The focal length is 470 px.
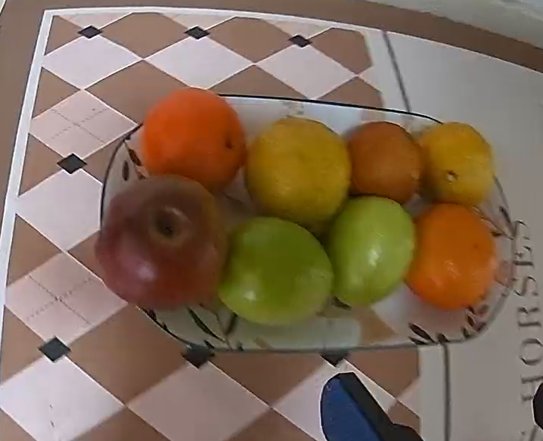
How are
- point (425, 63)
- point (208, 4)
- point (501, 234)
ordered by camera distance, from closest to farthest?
point (501, 234), point (208, 4), point (425, 63)

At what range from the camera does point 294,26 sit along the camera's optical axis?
1.220 feet

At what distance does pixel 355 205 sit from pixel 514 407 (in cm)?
20.6

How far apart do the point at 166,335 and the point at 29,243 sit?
0.104m

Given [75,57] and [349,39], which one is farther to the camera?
[349,39]

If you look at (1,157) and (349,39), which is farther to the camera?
(349,39)

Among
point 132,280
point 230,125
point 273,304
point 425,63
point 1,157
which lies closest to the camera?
point 132,280

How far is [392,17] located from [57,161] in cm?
32.8

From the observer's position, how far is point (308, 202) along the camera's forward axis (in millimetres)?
247

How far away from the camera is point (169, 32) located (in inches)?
13.45

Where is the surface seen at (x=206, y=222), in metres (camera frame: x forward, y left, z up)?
(0.210, 0.029, -0.001)

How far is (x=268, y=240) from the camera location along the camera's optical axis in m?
0.231

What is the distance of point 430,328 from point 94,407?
0.686 feet

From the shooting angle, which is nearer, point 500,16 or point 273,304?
point 273,304

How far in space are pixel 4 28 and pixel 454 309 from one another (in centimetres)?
40.2

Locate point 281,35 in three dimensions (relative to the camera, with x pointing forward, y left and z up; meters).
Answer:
(0.365, -0.015, 0.152)

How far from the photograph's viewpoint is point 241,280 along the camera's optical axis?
8.91 inches

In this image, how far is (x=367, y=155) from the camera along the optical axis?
0.893 feet

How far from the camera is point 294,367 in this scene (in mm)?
271

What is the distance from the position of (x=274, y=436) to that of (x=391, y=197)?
0.156 meters

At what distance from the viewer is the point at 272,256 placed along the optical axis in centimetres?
22.9

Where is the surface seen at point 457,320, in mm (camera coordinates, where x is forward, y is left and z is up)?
(285, -126, -62)

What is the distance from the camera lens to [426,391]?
28.5cm
